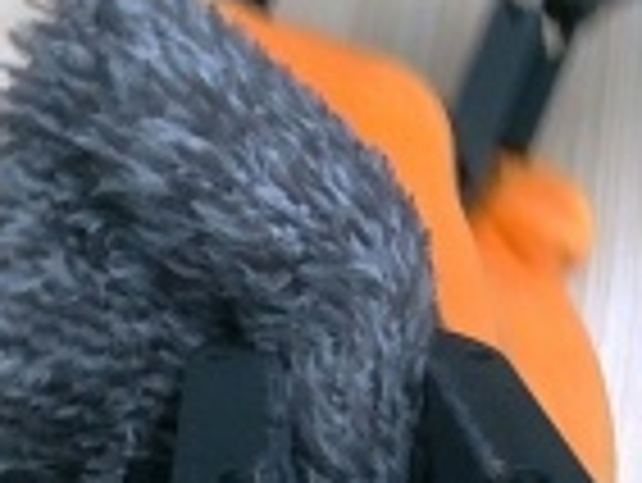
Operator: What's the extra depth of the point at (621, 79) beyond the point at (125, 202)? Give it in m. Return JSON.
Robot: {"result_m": 0.242}
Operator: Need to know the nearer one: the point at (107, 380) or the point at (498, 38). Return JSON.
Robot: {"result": "point at (107, 380)"}
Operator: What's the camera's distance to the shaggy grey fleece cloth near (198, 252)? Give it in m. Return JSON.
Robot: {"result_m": 0.084}
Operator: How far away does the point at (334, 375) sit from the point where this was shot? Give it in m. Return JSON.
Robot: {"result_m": 0.081}
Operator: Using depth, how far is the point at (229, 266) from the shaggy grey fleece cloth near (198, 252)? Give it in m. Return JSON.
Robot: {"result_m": 0.003}
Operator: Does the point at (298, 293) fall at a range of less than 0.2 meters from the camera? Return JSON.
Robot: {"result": true}
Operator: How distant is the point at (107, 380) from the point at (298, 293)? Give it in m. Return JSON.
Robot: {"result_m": 0.018}
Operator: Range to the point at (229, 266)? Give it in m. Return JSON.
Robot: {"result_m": 0.084}
